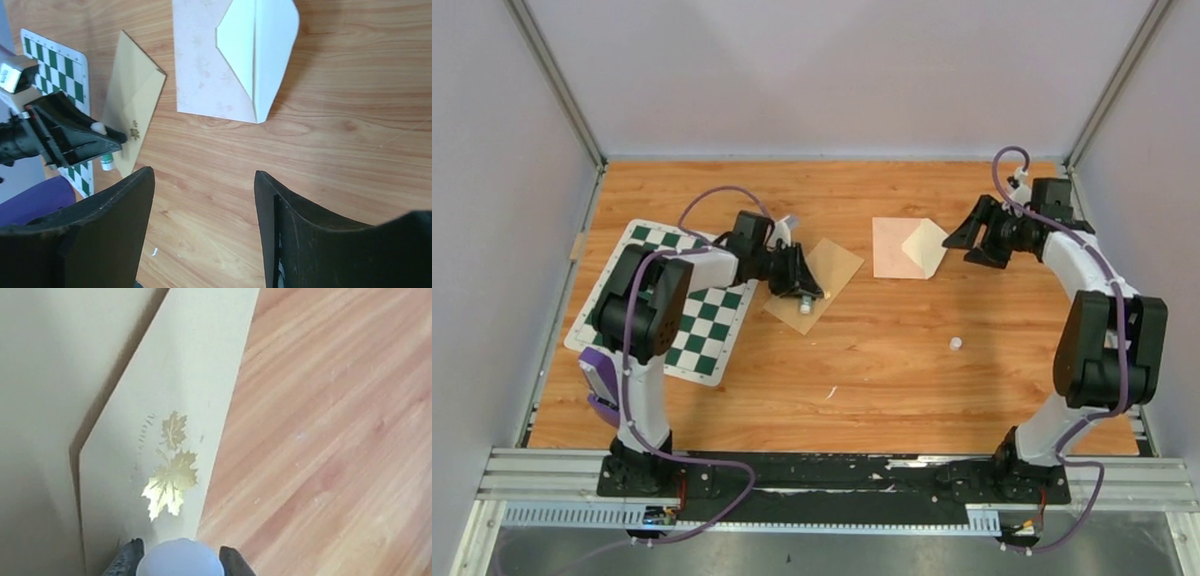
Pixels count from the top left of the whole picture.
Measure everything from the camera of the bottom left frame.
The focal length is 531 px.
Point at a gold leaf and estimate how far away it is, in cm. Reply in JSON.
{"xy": [170, 489], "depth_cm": 15.8}
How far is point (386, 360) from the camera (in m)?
0.254
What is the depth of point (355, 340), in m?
0.225
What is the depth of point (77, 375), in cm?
12.3
